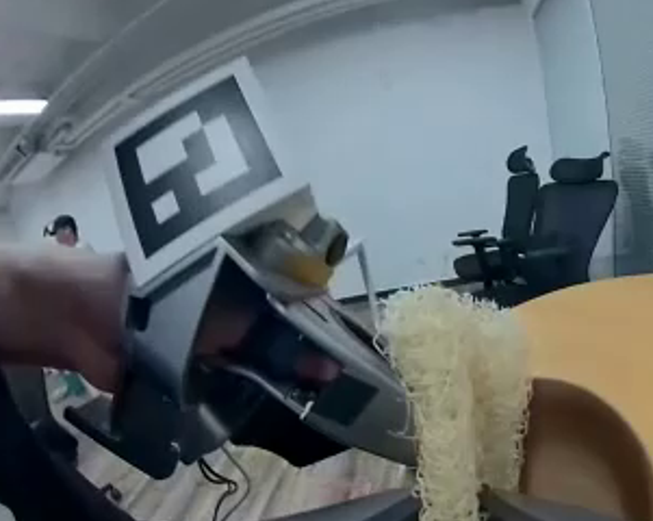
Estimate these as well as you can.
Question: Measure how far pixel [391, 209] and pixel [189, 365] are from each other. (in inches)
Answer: Approximately 125.2 inches

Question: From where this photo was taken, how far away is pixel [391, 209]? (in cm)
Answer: Approximately 317.6 centimeters

